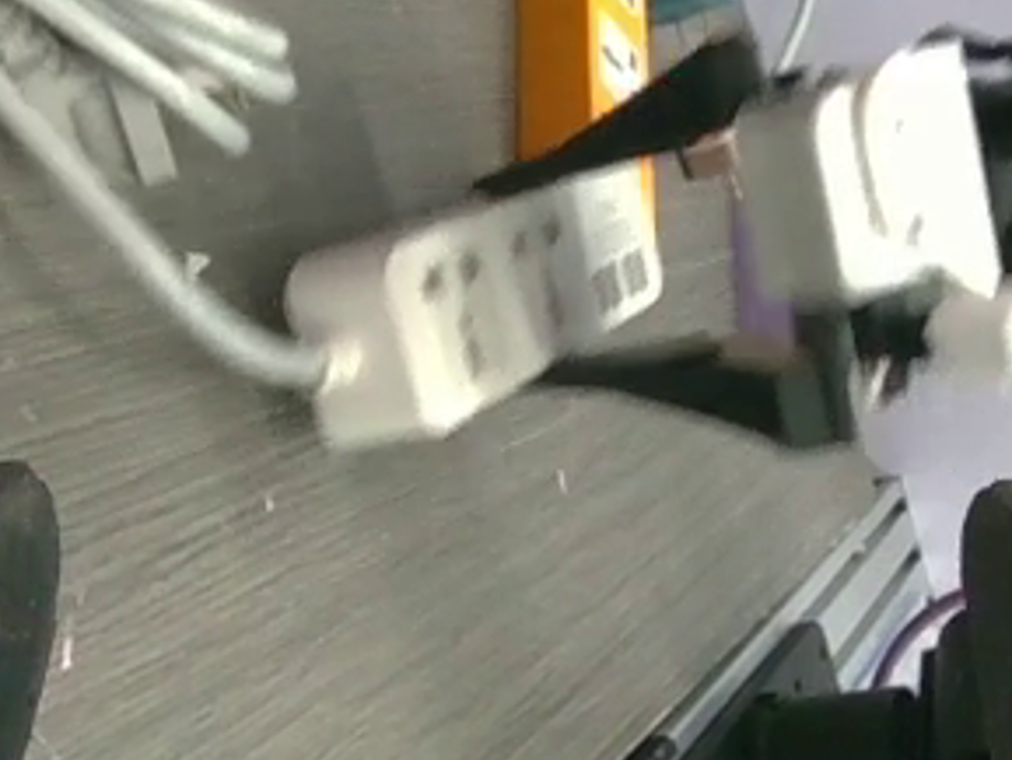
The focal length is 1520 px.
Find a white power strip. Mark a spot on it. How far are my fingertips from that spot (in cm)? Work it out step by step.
Where the fingertips would meet: at (502, 493), depth ≈ 14.9 cm
White power strip: at (449, 302), depth ≈ 39.2 cm
Ahead = object depth - fingertip depth = 39.2 - 14.9 = 24.3 cm
Right of the fingertips ≈ -1.7 cm
Down from the fingertips ≈ -2.0 cm
Total distance = √(ahead² + right² + down²) = √(24.3² + (-1.7)² + (-2.0)²) = 24.4 cm
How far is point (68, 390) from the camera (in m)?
0.335
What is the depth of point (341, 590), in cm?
40.3
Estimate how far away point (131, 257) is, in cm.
34.2
